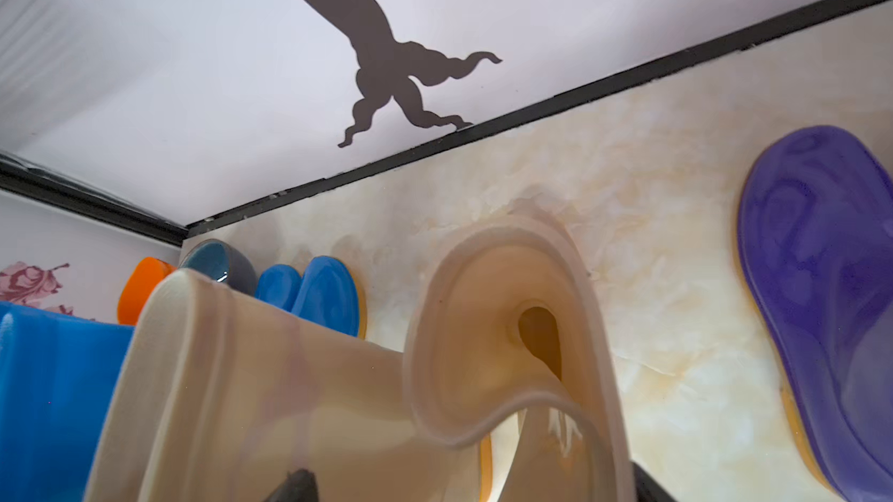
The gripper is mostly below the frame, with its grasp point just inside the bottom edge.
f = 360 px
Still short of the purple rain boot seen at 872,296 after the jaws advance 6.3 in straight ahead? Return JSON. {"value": false}
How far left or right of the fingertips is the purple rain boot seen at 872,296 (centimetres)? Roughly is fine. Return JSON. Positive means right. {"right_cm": 21}
